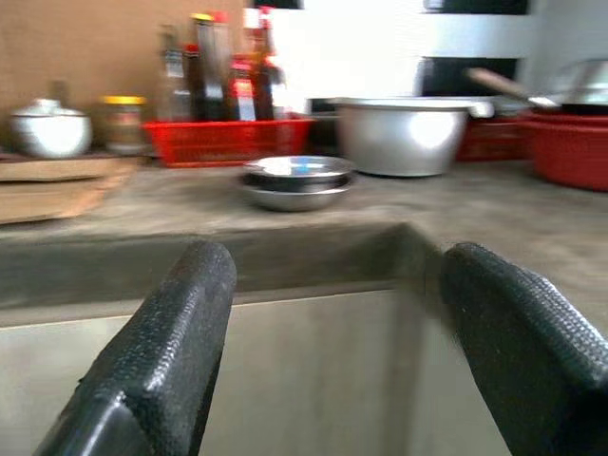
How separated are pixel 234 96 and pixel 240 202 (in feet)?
0.992

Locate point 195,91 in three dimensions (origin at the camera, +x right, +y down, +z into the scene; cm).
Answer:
(-20.3, -24.5, 72.2)

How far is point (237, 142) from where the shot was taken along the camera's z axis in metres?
0.716

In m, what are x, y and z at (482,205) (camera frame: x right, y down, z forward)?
(0.227, -0.021, 0.489)

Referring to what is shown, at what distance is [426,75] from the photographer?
95.4 centimetres

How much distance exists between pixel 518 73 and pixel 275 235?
35.48 inches

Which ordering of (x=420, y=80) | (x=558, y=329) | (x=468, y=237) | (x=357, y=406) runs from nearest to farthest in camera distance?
(x=558, y=329)
(x=468, y=237)
(x=357, y=406)
(x=420, y=80)

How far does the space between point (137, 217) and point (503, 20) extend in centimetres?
96.7

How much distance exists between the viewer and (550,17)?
907 mm

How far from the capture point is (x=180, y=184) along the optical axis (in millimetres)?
606

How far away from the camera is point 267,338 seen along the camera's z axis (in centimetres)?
46.4

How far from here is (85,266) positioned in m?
0.398

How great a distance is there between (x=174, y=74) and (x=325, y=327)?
0.520m

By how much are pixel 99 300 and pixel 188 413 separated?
40.9 centimetres

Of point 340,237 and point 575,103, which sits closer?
point 340,237

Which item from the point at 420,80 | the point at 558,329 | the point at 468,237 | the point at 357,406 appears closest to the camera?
the point at 558,329

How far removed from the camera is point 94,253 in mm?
395

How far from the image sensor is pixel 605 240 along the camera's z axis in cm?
37.6

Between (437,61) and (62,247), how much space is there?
90.5 centimetres

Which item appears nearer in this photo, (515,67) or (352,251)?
(352,251)

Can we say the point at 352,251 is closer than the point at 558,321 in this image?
No

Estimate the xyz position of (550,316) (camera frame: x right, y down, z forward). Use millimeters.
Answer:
(42, 16, 64)

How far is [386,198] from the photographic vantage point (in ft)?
1.721
